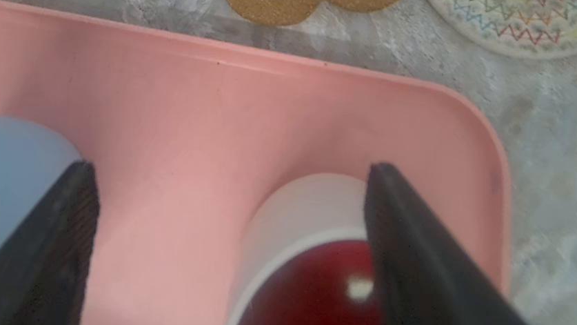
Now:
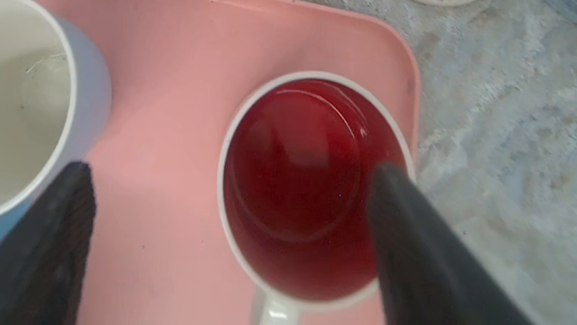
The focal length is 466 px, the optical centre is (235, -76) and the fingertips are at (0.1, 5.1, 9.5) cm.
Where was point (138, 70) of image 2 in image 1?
[126, 156]
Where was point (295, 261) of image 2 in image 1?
out of view
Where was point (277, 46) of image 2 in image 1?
[305, 124]
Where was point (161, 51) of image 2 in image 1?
[153, 133]
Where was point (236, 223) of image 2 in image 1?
out of view
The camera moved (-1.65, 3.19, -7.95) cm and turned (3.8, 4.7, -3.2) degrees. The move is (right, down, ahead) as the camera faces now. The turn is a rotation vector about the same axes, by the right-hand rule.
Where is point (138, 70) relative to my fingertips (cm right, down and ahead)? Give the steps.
Match in image 1: (126, 156)
Lens distortion: small
With the camera's turn undone = (126, 156) rotated by (-3.8, -4.7, 3.2) degrees = (65, 194)
Parallax in y = 194 - 70 = 124 px
Pixels from centre = 194 - (-76) = 270 px
Depth = (focal length * move down - pixels from centre * move ahead) / parallax = (466 * 3.19 - 270 * (-7.95)) / 124 = (1486.54 - (-2146.5)) / 124 = 3633.04 / 124 = 29.3 cm
Right of the camera ≈ -6.2 cm
Down from the camera ≈ 8.6 cm
Offset = (right, down, depth) - fingertips = (-6.2, 8.6, 29.3) - (0.1, 5.1, 9.5) = (-6.3, 3.5, 19.8) cm
Would closing now pinch that exact spot? no
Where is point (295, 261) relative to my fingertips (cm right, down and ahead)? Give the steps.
Match in image 1: out of view, so can't triangulate
Depth ≈ 22.6 cm
Right of the camera ≈ 2.9 cm
Down from the camera ≈ 15.3 cm
Offset = (right, down, depth) - fingertips = (2.9, 15.3, 22.6) - (0.1, 5.1, 9.5) = (2.8, 10.2, 13.1) cm
Would closing now pinch that exact spot? no
